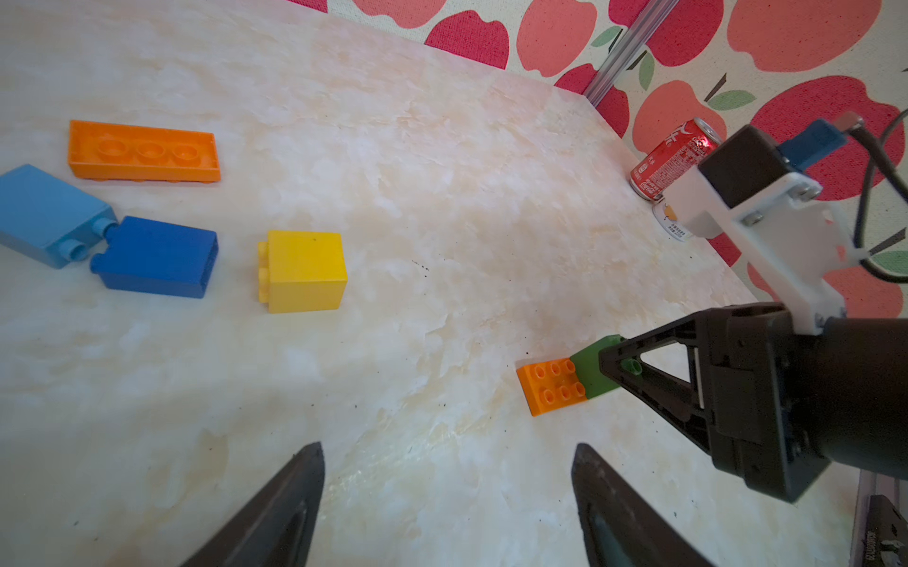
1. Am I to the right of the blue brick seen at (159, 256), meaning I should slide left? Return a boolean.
True
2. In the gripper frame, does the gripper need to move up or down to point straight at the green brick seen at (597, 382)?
Down.
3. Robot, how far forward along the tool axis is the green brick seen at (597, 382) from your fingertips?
0.105 m.
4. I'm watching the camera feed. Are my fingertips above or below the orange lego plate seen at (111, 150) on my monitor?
Below.
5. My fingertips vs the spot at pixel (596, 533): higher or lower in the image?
Higher.
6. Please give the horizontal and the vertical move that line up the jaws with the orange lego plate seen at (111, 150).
Left by 0.189 m / up by 0.067 m.
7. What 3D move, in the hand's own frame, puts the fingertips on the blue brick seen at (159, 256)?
Left by 0.142 m / up by 0.026 m / forward by 0.081 m.
